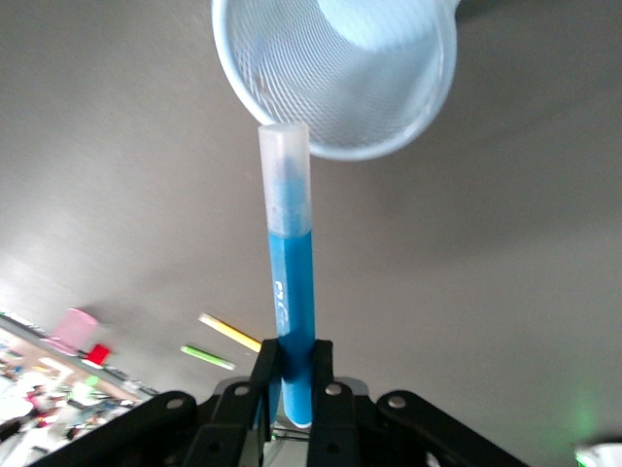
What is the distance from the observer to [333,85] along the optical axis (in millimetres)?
188

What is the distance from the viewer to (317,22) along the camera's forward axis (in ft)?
0.66

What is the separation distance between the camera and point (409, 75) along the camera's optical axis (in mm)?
181

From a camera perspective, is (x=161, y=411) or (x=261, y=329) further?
(x=261, y=329)

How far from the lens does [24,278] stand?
94.0 centimetres

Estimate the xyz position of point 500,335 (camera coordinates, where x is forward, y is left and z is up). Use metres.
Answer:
(0.421, -0.210, -0.113)

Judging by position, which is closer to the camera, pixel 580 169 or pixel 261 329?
pixel 580 169

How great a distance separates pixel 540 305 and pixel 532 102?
0.22 m

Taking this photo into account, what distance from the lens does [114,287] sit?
74.6 cm

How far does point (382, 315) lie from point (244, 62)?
0.39 metres

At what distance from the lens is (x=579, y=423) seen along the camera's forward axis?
0.53 metres

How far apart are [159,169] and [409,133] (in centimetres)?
31.3

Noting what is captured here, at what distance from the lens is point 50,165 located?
1.520 feet

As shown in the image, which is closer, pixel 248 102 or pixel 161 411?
pixel 161 411

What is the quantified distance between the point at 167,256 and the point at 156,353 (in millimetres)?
668

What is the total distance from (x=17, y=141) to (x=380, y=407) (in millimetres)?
528

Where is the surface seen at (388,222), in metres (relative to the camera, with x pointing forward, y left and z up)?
(0.339, -0.067, 0.011)

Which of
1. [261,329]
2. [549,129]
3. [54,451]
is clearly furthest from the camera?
[261,329]

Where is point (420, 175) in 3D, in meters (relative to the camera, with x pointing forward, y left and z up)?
(0.288, -0.082, 0.046)

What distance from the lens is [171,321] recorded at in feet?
2.60

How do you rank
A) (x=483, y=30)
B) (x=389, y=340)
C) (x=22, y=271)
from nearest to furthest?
(x=483, y=30) → (x=389, y=340) → (x=22, y=271)

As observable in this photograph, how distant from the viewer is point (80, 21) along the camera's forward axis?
0.924 ft

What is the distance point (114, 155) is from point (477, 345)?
470 mm
